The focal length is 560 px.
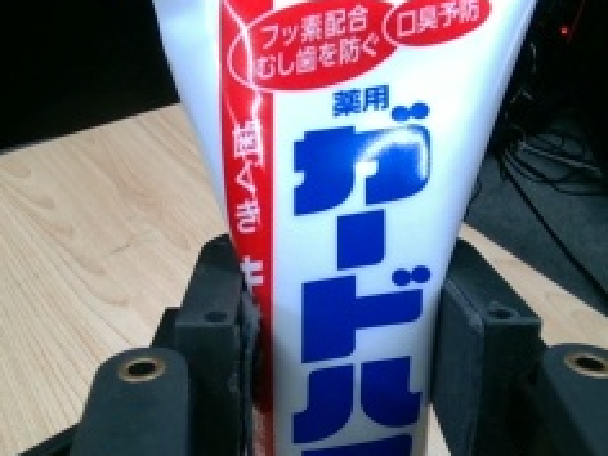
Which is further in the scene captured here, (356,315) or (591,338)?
(591,338)

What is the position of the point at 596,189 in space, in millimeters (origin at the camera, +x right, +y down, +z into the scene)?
(849, -112, 1651)

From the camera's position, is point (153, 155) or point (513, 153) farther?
point (513, 153)

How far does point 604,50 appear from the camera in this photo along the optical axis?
5.345 ft

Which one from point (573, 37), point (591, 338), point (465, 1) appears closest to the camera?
point (465, 1)

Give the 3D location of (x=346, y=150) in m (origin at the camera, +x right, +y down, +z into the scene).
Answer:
(0.005, -0.010, 0.072)

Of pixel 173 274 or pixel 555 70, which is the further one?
pixel 555 70

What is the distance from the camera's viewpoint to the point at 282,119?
2.74 inches

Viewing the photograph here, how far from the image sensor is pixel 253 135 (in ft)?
0.232

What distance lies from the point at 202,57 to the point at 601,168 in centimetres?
184.9

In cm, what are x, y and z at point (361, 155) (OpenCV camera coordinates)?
(0.7, -0.9, 7.2)

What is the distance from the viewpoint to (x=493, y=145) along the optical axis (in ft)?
5.513

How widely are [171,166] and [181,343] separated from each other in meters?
0.403

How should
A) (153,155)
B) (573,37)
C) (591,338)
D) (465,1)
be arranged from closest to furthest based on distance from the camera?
(465,1) < (591,338) < (153,155) < (573,37)

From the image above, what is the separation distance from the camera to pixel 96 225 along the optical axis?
39.5 centimetres

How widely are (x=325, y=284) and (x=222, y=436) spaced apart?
0.025 m

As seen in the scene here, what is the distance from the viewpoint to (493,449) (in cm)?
7.8

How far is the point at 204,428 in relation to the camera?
7.4 centimetres

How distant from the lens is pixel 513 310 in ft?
0.244

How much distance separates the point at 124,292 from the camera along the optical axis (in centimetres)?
35.0

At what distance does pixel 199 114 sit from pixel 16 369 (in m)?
0.284

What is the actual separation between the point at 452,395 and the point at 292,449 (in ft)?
0.086

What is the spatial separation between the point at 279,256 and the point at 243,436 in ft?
0.083
